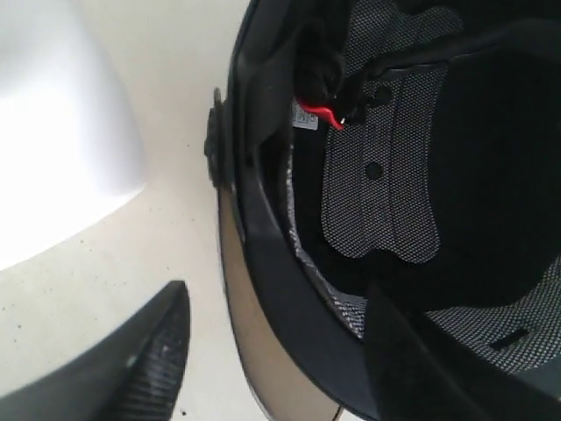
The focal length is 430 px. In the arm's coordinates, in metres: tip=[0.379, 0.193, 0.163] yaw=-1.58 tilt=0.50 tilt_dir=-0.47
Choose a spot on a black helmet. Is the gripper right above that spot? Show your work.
Black helmet: pixel (382, 148)
Spot straight below the gripper: (210, 261)
Error right in the picture ≈ 0.115 m
Error up in the picture ≈ 0.080 m
Picture right, in the arm's axes = (cos(yaw), sin(yaw)) = (cos(-1.58), sin(-1.58)) = (-0.009, -1.000)
Picture up, in the arm's axes = (-sin(yaw), cos(yaw)) = (1.000, -0.009)
Move = error right · picture right + error up · picture up = 0.115 · (-0.009, -1.000) + 0.080 · (1.000, -0.009) = (0.079, -0.116) m
Goal = tip + move = (0.379, 0.193) + (0.079, -0.116) = (0.458, 0.077) m
Distance to move = √(0.079² + (-0.116)²) = 0.140 m
Lined up (within 0.02 m)? 0.140 ≥ 0.02, so no
